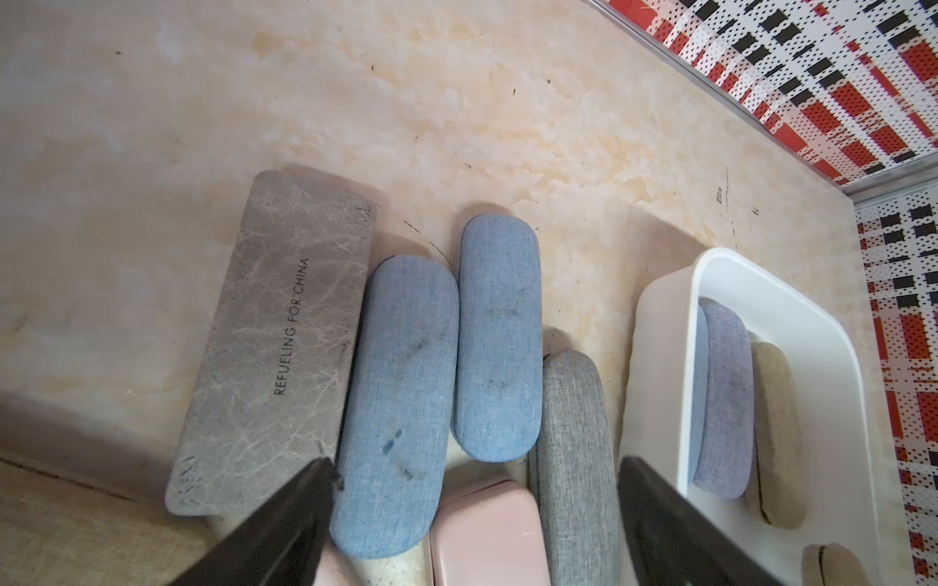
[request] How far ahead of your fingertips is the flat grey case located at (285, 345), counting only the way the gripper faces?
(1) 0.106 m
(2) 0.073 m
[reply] (2)
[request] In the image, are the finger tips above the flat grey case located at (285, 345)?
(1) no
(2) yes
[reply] (1)
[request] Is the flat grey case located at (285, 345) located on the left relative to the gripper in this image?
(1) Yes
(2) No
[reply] (1)
